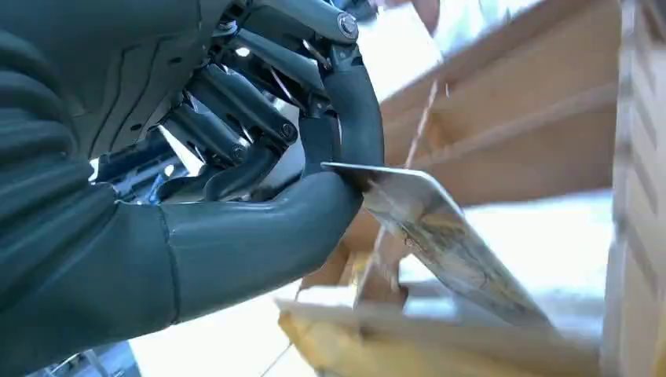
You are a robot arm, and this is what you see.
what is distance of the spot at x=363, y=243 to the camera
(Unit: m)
About 0.265 metres.
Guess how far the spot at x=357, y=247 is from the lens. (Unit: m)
About 0.271 metres.
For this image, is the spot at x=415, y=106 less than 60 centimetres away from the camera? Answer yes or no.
Yes.
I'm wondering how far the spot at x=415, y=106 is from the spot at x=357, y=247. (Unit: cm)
About 11.8 centimetres.
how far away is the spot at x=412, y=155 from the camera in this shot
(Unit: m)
About 0.217 metres.
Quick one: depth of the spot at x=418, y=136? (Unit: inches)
About 8.7 inches.
